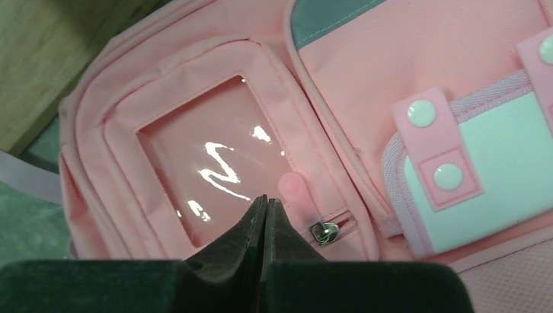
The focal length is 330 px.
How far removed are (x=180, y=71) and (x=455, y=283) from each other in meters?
0.175

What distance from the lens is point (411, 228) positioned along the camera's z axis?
0.519 ft

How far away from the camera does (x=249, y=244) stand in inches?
3.52

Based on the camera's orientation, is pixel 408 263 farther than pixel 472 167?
No

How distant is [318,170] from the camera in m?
0.173

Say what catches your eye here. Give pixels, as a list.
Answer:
- clear window pocket [215,154]

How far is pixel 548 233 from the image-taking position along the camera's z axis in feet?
0.464

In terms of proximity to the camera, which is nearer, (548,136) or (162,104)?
(548,136)

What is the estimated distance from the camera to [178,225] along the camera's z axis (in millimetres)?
184

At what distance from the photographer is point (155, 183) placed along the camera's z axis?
0.613 feet

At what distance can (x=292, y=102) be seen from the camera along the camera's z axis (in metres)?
0.177

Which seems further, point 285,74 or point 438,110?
point 285,74

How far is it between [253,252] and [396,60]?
0.419 ft

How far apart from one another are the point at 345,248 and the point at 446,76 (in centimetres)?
9.7

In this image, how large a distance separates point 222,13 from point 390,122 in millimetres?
112

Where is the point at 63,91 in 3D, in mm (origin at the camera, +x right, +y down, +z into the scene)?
(-189, -57, 294)

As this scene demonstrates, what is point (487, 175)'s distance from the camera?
15.1 centimetres

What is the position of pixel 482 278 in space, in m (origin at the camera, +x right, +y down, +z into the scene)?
(0.093, 0.055, 0.145)
